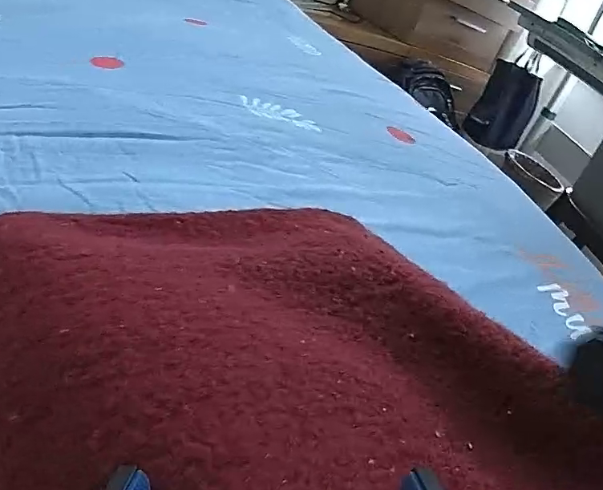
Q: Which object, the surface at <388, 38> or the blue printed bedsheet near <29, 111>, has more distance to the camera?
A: surface at <388, 38>
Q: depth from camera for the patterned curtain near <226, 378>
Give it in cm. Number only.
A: patterned curtain not found
